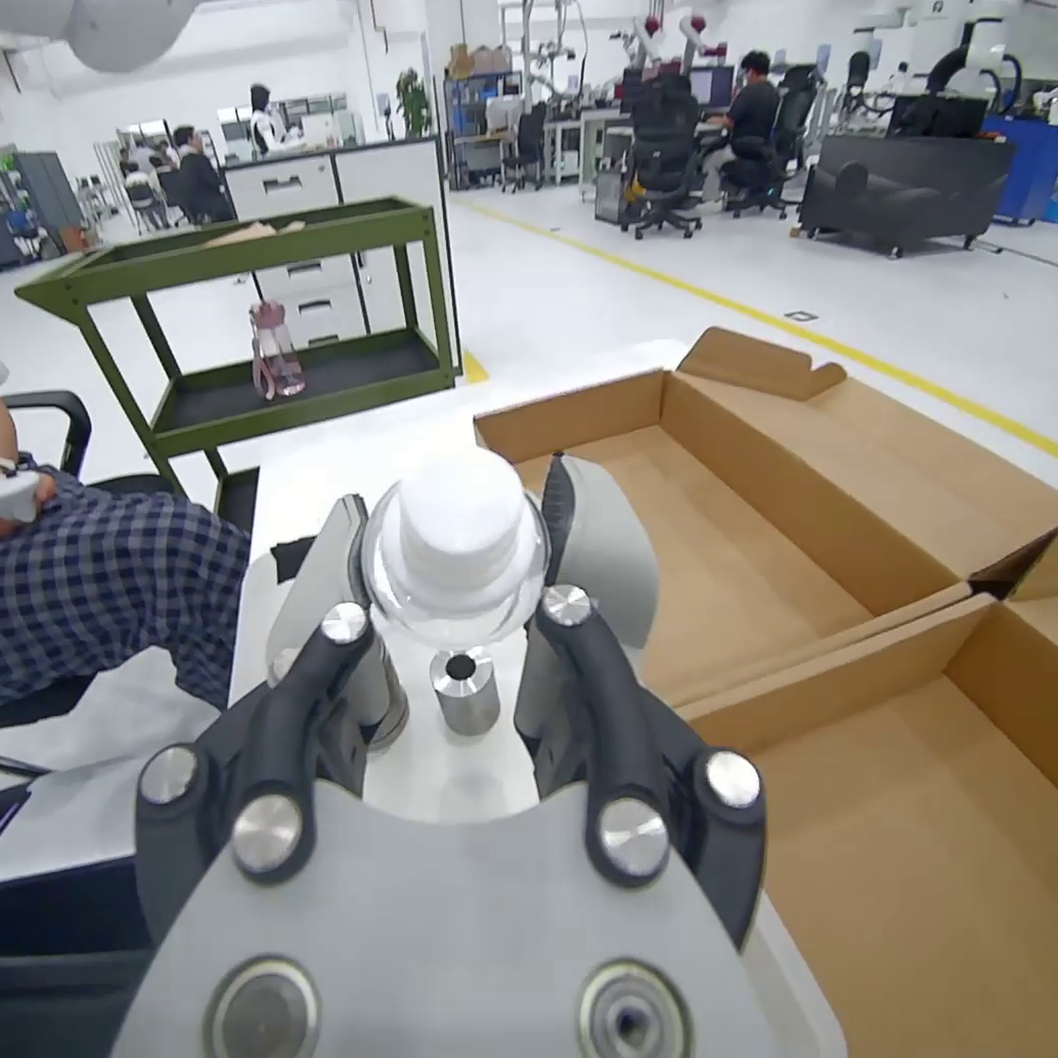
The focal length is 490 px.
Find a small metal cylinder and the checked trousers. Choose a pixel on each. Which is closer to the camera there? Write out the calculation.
Small metal cylinder: at (465, 688), depth ≈ 28.2 cm
Checked trousers: at (37, 579), depth ≈ 47.1 cm
Comparison: 28.2 < 47.1
Answer: small metal cylinder
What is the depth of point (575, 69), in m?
5.111
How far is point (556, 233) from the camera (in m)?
4.055
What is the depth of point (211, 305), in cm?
335.8
